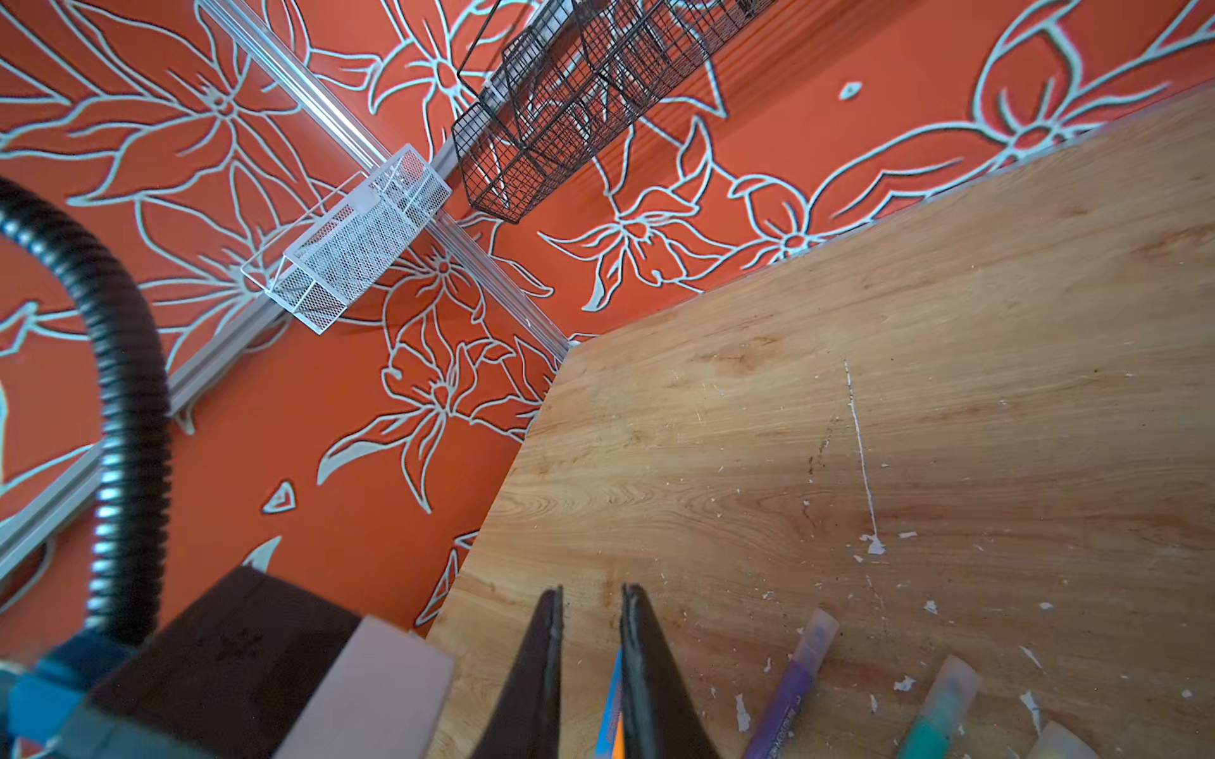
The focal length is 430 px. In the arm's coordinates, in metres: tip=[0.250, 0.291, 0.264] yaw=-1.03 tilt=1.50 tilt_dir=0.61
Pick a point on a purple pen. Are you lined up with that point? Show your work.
Purple pen: pixel (795, 684)
Where the gripper would land if lowered vertically: (588, 610)
Offset right in the picture ≈ -0.046 m (measured in the arm's xy plane; from this camera angle, the point appears right of the landing spot)
Offset up in the picture ≈ 0.072 m (measured in the arm's xy plane; from this camera angle, the point appears below the landing spot)
Picture right, in the arm's axes = (cos(yaw), sin(yaw)) = (cos(-1.03), sin(-1.03)) = (0.515, -0.857)
Picture up, in the arm's axes = (-sin(yaw), cos(yaw)) = (0.857, 0.515)
Move = offset right * picture right + offset up * picture up = -0.046 * (0.515, -0.857) + 0.072 * (0.857, 0.515) = (0.038, 0.077) m
Goal = tip + move = (0.250, 0.291) + (0.038, 0.077) = (0.288, 0.368) m
Distance to move = sqrt(0.038^2 + 0.077^2) = 0.086 m
Lined up (within 0.02 m)? 0.086 >= 0.02, so no
